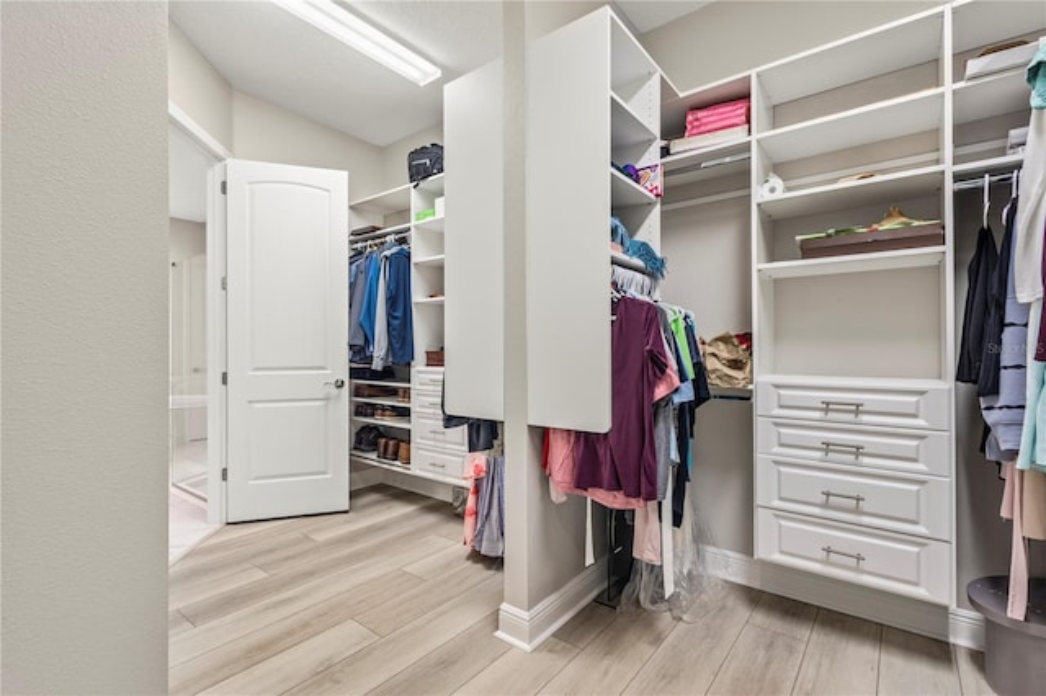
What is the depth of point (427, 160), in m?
3.25
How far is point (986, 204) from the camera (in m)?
1.58
